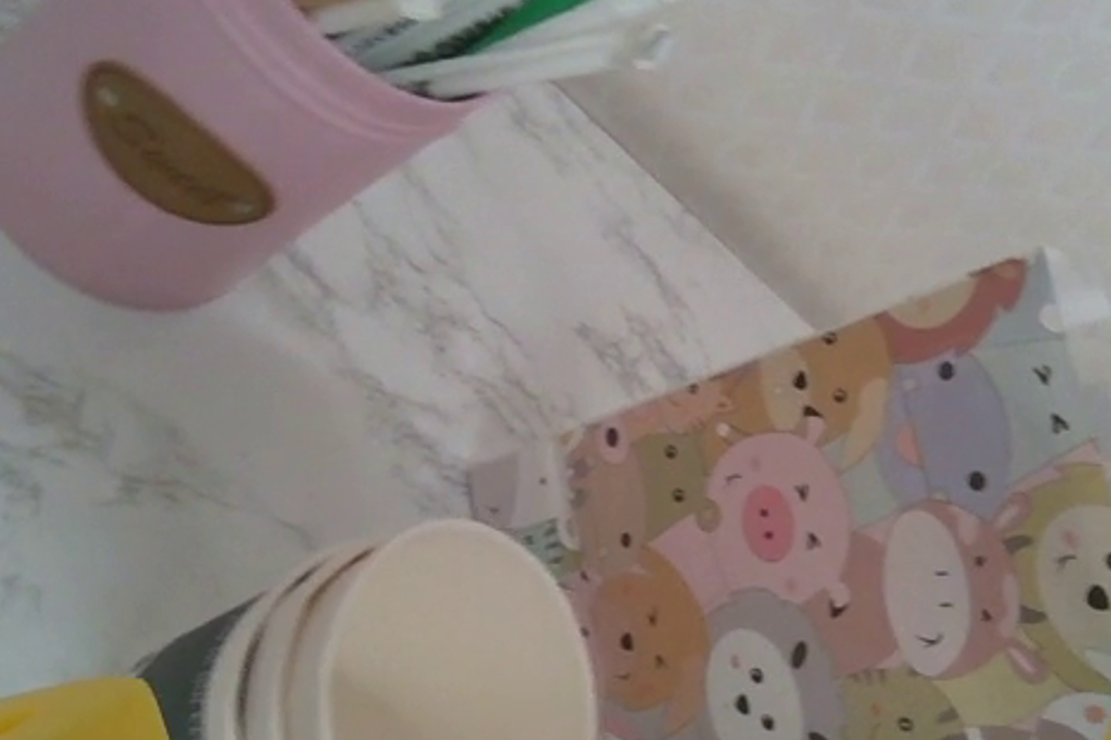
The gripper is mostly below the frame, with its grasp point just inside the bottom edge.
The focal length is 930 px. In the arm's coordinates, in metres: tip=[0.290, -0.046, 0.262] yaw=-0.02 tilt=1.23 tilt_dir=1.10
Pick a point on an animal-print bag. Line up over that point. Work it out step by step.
Animal-print bag: at (890, 596)
Going straight down, the gripper lands: below the image
Gap right in the image: about 0.198 m
Gap up in the image: about 0.082 m
Image right, in the arm's axes = (cos(yaw), sin(yaw)) = (cos(-0.02), sin(-0.02)) = (1.000, -0.020)
Image up, in the arm's axes = (-sin(yaw), cos(yaw)) = (0.020, 1.000)
Move = gap right * image right + gap up * image up = 0.198 * (1.000, -0.020) + 0.082 * (0.020, 1.000) = (0.200, 0.078) m
Goal = tip + move = (0.290, -0.046) + (0.200, 0.078) = (0.490, 0.032) m
Distance to move = sqrt(0.200^2 + 0.078^2) = 0.215 m
Lined up before moving (within 0.02 m)? 0.215 >= 0.02, so no
